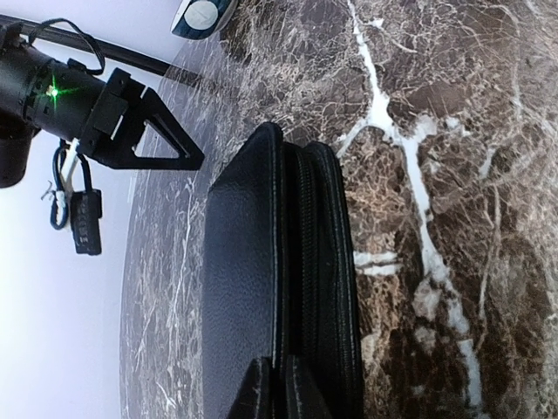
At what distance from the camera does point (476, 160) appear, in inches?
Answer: 3
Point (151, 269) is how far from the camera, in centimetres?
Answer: 38
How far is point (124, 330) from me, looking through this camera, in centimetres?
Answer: 50
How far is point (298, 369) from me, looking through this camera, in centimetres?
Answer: 8
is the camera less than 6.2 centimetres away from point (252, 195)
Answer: No.
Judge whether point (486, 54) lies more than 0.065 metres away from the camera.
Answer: Yes.
